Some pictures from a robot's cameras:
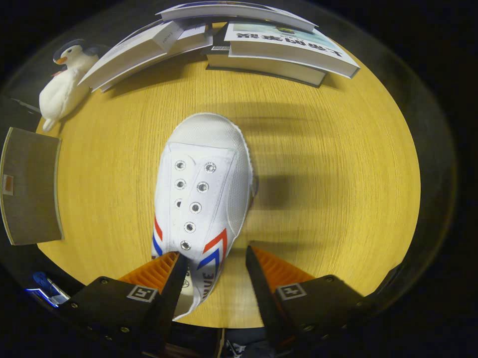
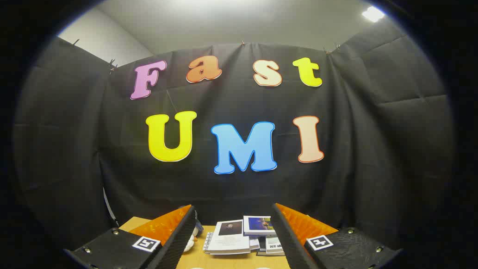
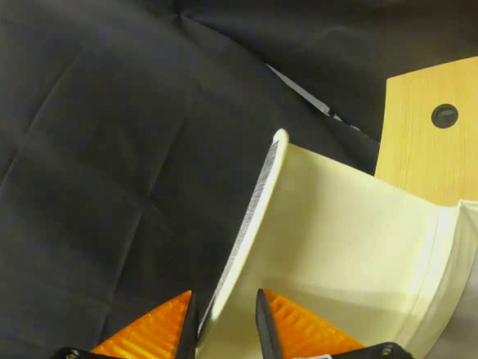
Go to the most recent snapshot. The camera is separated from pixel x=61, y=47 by 54.8 cm.
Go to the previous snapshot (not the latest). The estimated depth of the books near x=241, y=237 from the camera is 48.4 cm.
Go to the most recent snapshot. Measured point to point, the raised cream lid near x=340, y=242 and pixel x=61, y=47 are 83.5 cm apart.
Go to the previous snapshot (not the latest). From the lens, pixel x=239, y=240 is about 46.0 cm away.
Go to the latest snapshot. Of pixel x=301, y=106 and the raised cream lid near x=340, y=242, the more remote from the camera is pixel x=301, y=106.
